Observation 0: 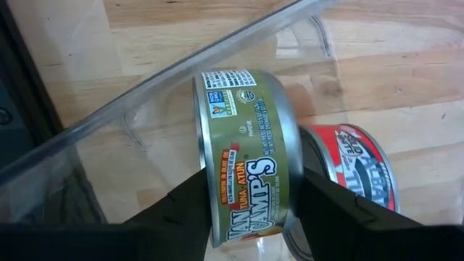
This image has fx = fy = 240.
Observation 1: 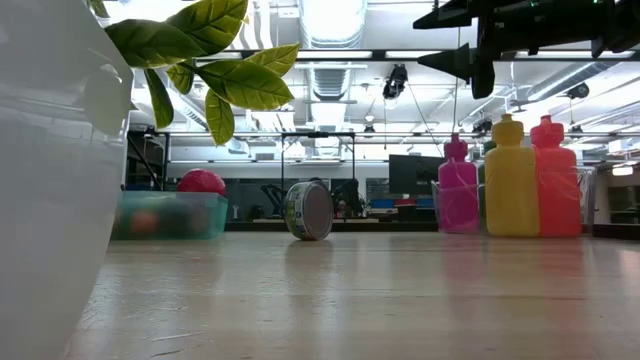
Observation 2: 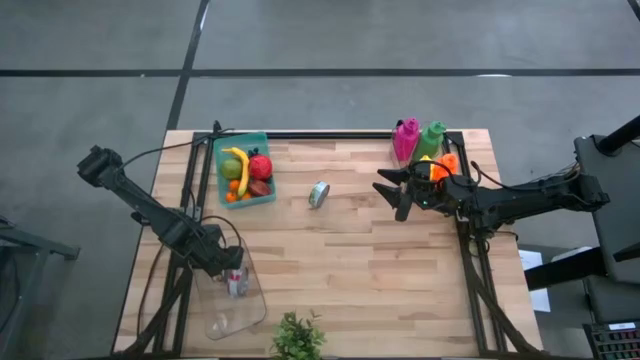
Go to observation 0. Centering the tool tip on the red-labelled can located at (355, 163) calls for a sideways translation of four centimetres to the right.
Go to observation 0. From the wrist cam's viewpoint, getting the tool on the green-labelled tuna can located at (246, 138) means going up.
